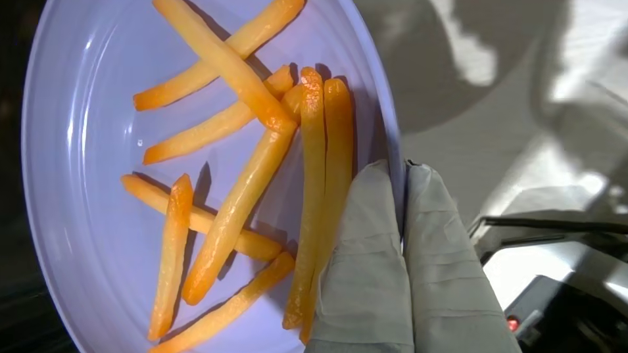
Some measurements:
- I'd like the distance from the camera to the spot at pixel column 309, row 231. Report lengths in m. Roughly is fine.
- 0.14m
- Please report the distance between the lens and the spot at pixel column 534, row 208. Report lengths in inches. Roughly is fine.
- 10in
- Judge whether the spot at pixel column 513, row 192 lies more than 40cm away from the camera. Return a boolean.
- false
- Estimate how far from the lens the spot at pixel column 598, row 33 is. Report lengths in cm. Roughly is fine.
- 22cm
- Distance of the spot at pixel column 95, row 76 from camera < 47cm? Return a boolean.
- true
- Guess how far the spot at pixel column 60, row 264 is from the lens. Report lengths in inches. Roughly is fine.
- 8in
